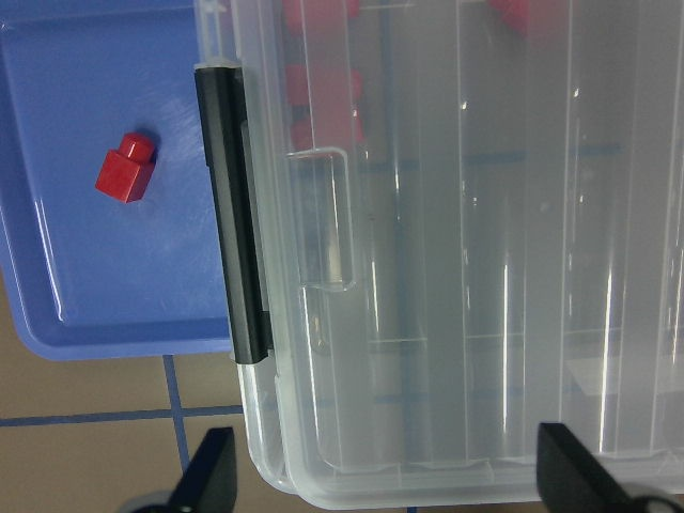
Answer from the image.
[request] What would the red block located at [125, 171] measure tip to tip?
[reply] around 61 millimeters
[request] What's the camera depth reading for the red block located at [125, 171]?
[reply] Looks like 424 millimeters.
